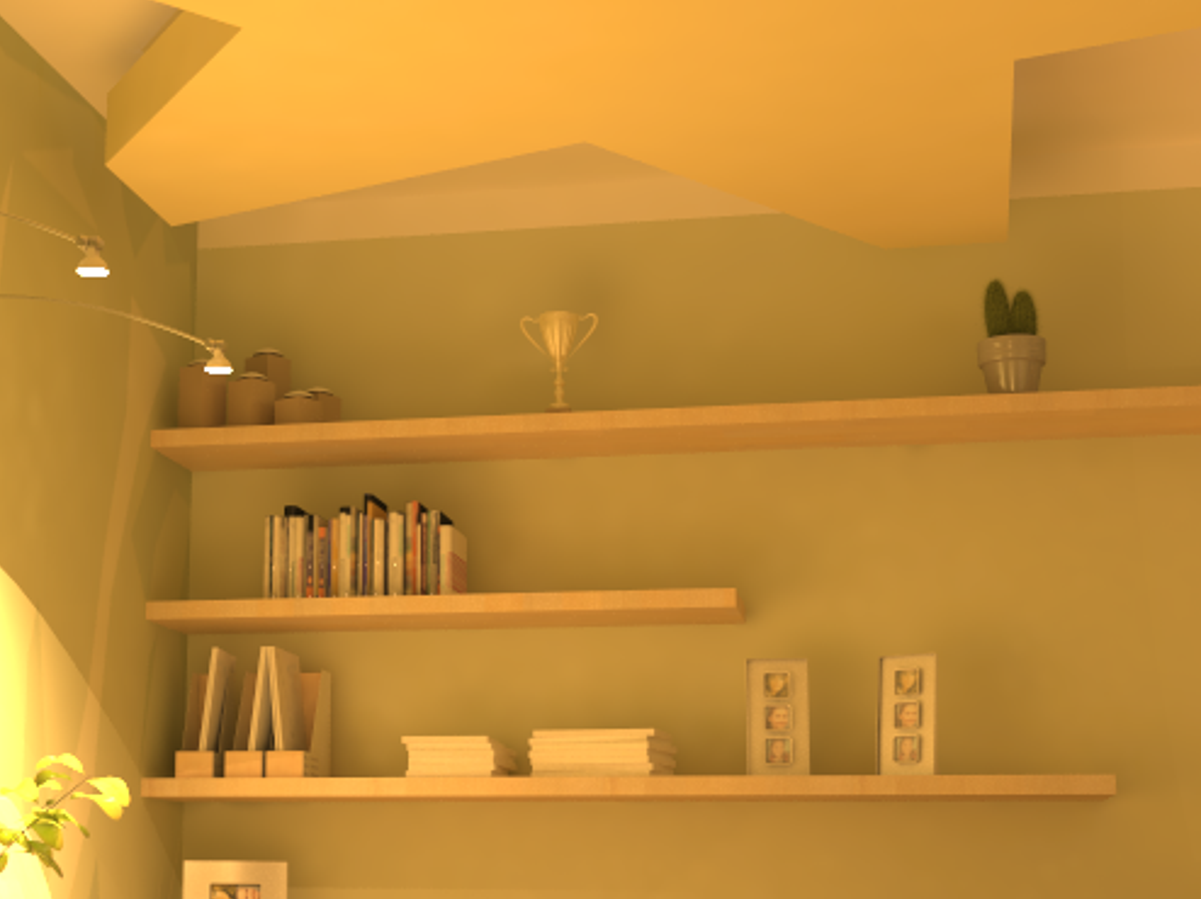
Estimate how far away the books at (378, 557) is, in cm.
493.9
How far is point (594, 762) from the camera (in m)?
4.74
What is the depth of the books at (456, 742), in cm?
483.7
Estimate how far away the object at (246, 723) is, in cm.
495.0
